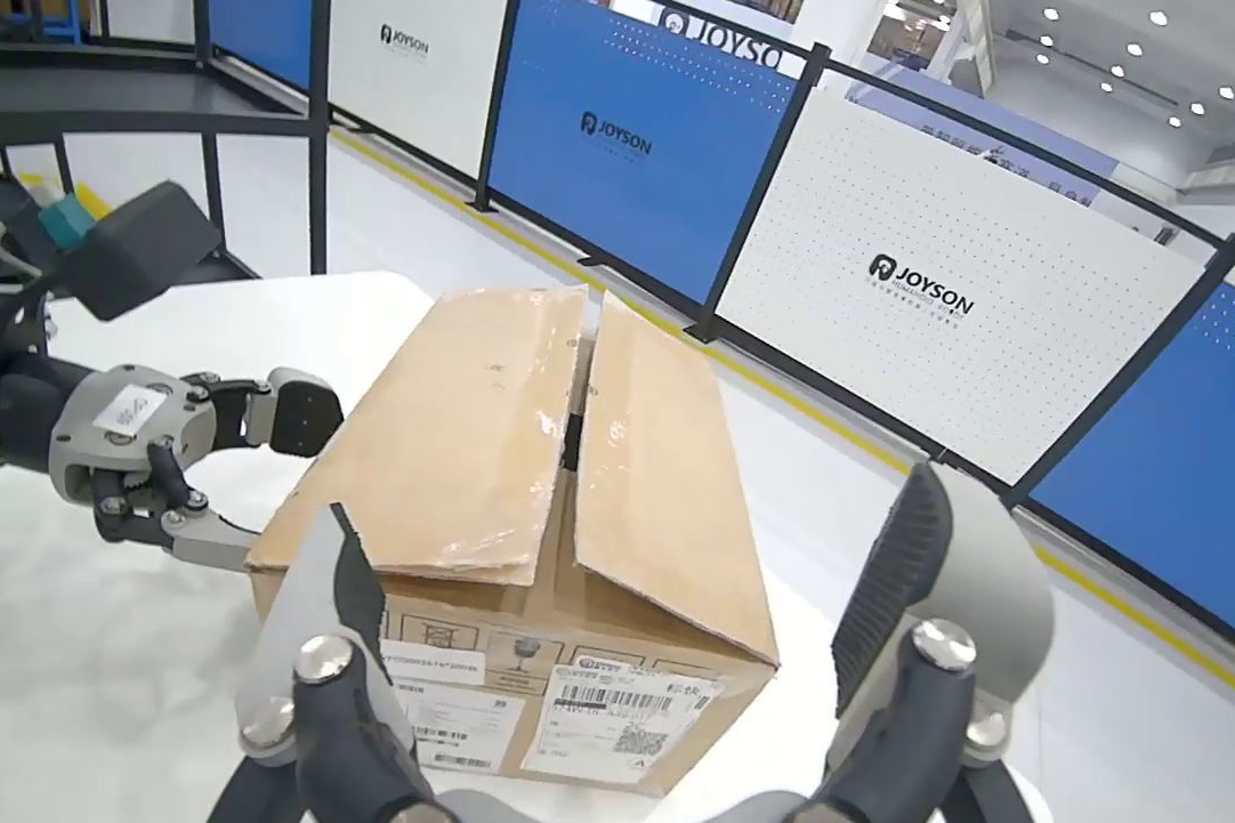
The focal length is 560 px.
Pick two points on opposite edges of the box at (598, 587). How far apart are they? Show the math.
Actual size ≈ 26.7 cm
Opposite edges: (358, 403), (748, 703)
Size in the image = √((748 - 358)² + (703 - 403)²) = 492 px
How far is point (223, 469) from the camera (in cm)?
44.0
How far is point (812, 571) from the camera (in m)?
1.495
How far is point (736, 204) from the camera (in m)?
2.295
